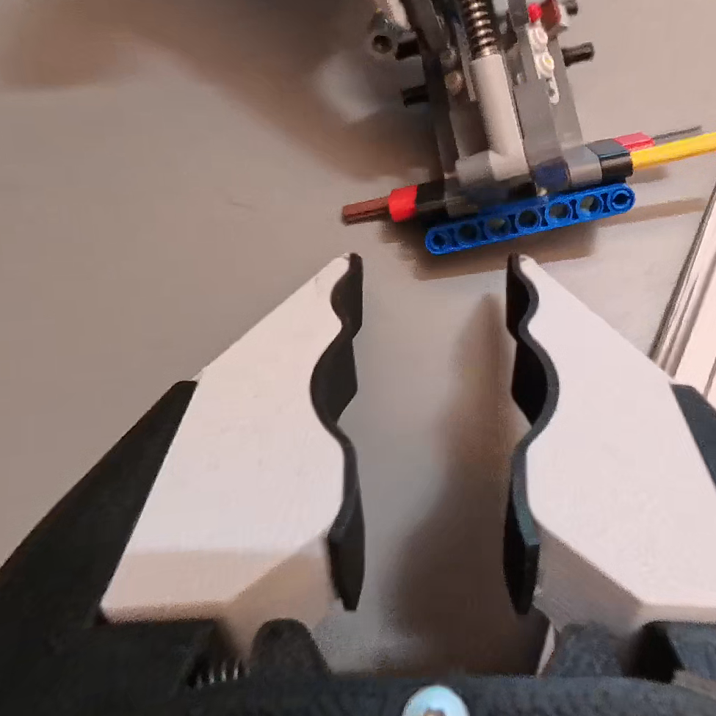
Input: how far away is the spot at (11, 531) from the camera in this shot
Measure in cm.
Output: 17.5 cm
Input: what depth is the spot at (115, 156) at
Measure in cm.
Output: 19.4 cm
Input: Report the depth value at the spot at (612, 90). Measure in cm.
Output: 17.1 cm
Input: Estimate the real-world distance between the spot at (115, 156) and the spot at (612, 90). Measure in cm.
Output: 15.8 cm
Input: Find the distance between the spot at (226, 411) and the spot at (507, 224). Measure in cm.
Output: 9.5 cm
Input: In this picture, how far from the camera is the spot at (507, 224) in cm?
Output: 15.2 cm
Input: distance camera the spot at (44, 474)
Measure in cm.
Output: 17.6 cm
